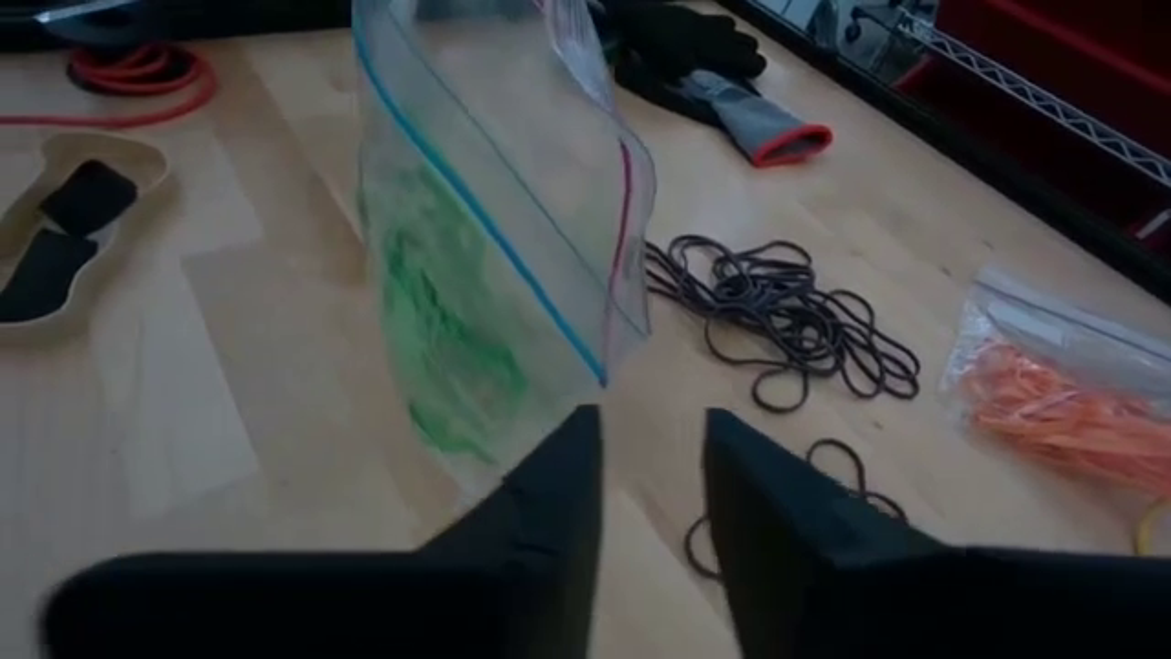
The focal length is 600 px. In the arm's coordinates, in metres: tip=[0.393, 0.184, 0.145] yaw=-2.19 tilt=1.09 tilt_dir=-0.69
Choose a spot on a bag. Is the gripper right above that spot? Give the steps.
Bag: at (1054, 385)
Going straight down, the gripper lands at: (563, 649)
Error right in the picture ≈ 0.274 m
Error up in the picture ≈ 0.145 m
Picture right, in the arm's axes = (cos(yaw), sin(yaw)) = (cos(-2.19), sin(-2.19)) = (-0.580, -0.814)
Picture up, in the arm's axes = (-sin(yaw), cos(yaw)) = (0.814, -0.580)
Move = error right · picture right + error up · picture up = 0.274 · (-0.580, -0.814) + 0.145 · (0.814, -0.580) = (-0.041, -0.307) m
Target = tip + move = (0.393, 0.184) + (-0.041, -0.307) = (0.352, -0.123) m
Length of the move = √((-0.041)² + (-0.307)²) = 0.310 m
Lined up (within 0.02 m)? 0.310 ≥ 0.02, so no
